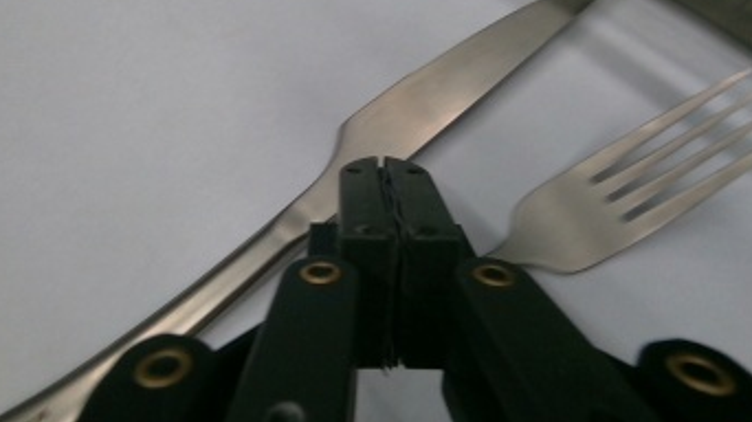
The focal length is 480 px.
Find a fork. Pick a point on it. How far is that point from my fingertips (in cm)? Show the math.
Where the fingertips would meet: at (369, 197), depth ≈ 11.2 cm
Fork: at (607, 201), depth ≈ 12.2 cm
Ahead = object depth - fingertip depth = 12.2 - 11.2 = 1.0 cm
Right of the fingertips ≈ 6.2 cm
Down from the fingertips ≈ 0.2 cm
Distance = √(ahead² + right² + down²) = √(1.0² + 6.2² + 0.2²) = 6.3 cm
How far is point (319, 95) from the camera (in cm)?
14.5
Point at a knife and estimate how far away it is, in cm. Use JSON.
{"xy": [414, 110], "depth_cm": 13.5}
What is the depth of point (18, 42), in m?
0.168
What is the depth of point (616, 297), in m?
0.114
